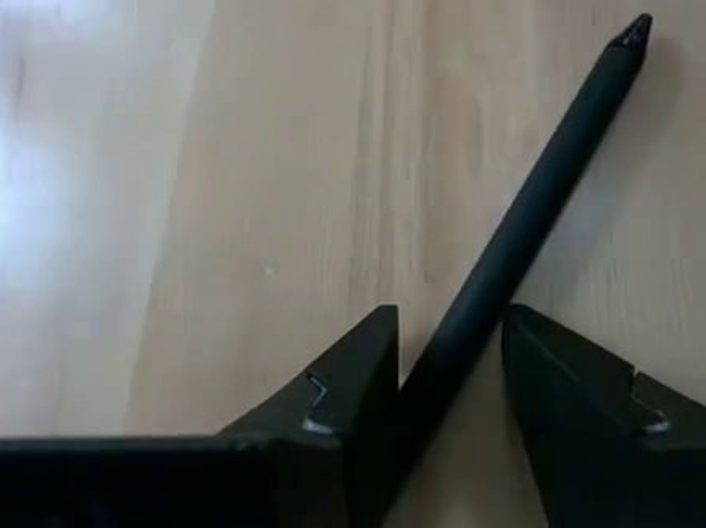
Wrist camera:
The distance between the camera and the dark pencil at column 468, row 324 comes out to 94 millimeters.
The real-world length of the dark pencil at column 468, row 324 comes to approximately 100 millimeters.
